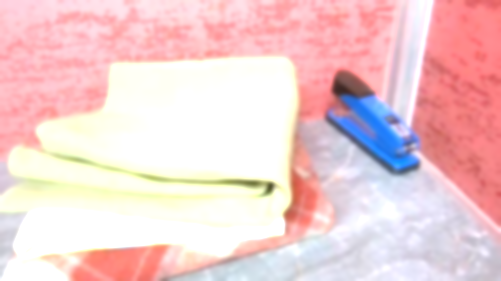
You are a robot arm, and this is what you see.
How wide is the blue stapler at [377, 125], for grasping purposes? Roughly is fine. roughly 0.05 m
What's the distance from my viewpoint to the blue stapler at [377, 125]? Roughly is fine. roughly 0.39 m
